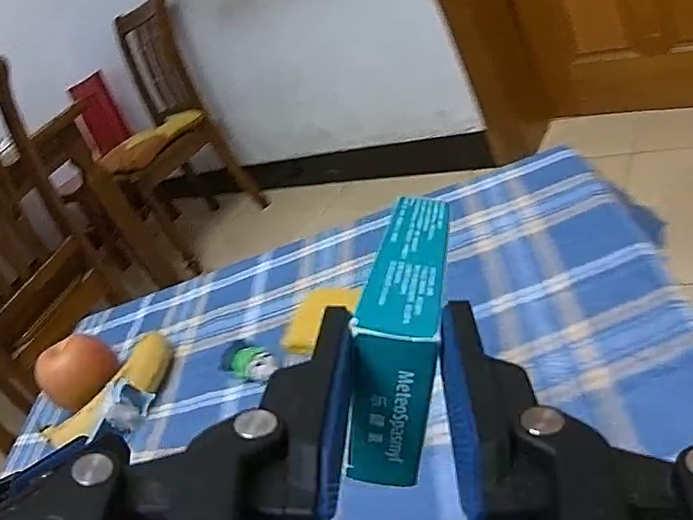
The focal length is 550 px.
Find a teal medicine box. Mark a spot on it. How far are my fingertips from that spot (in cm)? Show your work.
Where the fingertips would meet: pixel (397, 332), depth ≈ 12.9 cm
Teal medicine box: pixel (402, 337), depth ≈ 11.3 cm
Ahead = object depth - fingertip depth = 11.3 - 12.9 = -1.6 cm
Right of the fingertips ≈ 0.1 cm
Down from the fingertips ≈ -0.3 cm
Total distance = √(ahead² + right² + down²) = √((-1.6)² + 0.1² + (-0.3)²) = 1.6 cm
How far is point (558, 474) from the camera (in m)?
0.066
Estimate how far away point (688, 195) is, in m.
1.144
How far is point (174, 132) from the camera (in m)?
1.777
